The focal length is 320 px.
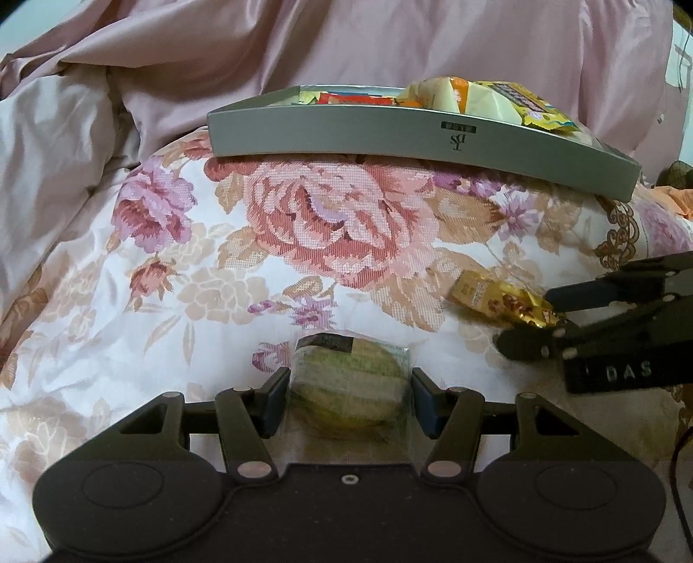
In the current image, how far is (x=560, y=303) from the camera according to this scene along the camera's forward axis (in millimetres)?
187

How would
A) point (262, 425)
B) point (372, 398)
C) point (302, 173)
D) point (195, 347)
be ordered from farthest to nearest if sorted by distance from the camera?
point (302, 173) > point (195, 347) > point (372, 398) > point (262, 425)

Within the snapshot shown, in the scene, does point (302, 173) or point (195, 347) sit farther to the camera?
point (302, 173)

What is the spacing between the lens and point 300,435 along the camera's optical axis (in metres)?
0.14

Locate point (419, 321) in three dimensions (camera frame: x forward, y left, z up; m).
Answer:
(0.188, -0.041, -0.014)

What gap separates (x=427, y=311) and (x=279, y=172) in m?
0.15

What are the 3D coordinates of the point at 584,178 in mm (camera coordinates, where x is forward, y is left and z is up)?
(182, -175, 89)

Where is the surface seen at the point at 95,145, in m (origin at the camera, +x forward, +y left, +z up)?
(0.239, 0.276, 0.166)

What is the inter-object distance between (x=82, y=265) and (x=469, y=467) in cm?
33.2

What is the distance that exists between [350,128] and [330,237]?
8.1cm

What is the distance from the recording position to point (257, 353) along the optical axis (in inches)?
6.76

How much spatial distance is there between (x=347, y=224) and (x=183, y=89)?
0.30m

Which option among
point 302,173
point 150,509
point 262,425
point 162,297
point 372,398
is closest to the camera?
point 150,509

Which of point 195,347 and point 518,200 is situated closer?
point 195,347

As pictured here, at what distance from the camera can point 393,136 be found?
193 millimetres

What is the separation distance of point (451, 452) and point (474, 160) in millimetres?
193

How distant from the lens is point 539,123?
6.85 inches

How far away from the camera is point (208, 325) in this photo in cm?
18.5

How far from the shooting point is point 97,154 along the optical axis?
0.25 meters

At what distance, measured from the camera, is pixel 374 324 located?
0.615ft

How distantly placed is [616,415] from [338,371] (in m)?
0.17

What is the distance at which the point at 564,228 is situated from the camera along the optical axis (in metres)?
0.22
